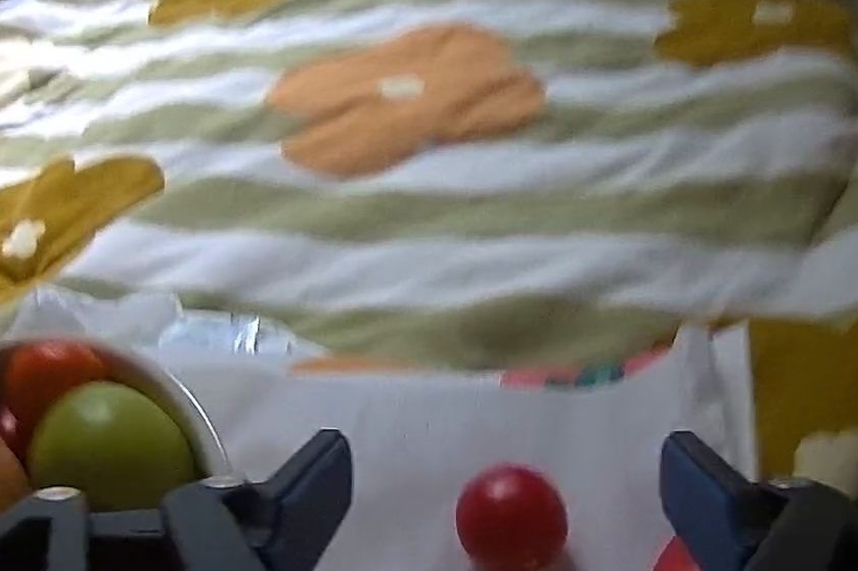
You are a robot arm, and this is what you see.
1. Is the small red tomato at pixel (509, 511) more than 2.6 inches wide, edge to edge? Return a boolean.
False
